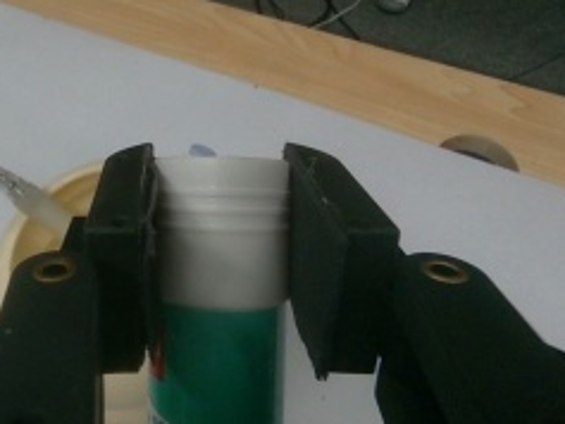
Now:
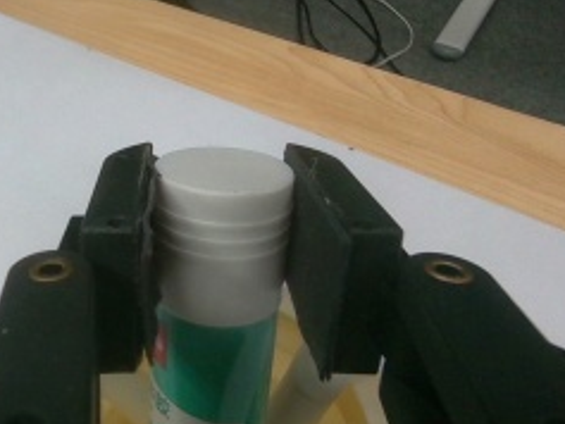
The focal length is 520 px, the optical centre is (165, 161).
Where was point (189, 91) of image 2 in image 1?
[130, 49]
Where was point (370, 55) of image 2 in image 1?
[322, 13]
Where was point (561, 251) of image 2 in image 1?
[404, 151]
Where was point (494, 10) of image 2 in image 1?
out of view
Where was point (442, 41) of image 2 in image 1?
out of view
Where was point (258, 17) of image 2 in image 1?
out of view
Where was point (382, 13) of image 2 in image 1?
out of view
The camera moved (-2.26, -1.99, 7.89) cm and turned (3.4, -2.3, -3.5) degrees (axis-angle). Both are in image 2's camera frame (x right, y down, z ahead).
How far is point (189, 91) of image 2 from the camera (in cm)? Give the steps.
Match in image 1: (130, 49)
Lens distortion: small
With the camera's turn undone = (130, 49) rotated by (-3.4, 2.3, 3.5) degrees = (157, 80)
Disparity in x = 157 - 189 = -32 px
Pixels from centre = 157 - 165 = -8 px
Depth = (focal length * move right - pixels from centre * move ahead) / disparity = (520 * (-2.26) - (-8) * 7.89) / (-32) = (-1175.2 - (-63.12)) / (-32) = -1112.08 / (-32) = 34.8 cm
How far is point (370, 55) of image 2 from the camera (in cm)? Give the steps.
Match in image 1: (322, 13)
Lens distortion: small
With the camera's turn undone = (322, 13) rotated by (-3.4, 2.3, 3.5) degrees = (350, 55)
Disparity in x = 350 - 370 = -20 px
Pixels from centre = 350 - 165 = 185 px
Depth = (focal length * move right - pixels from centre * move ahead) / disparity = (520 * (-2.26) - 185 * 7.89) / (-20) = (-1175.2 - 1459.65) / (-20) = -2634.85 / (-20) = 131.7 cm
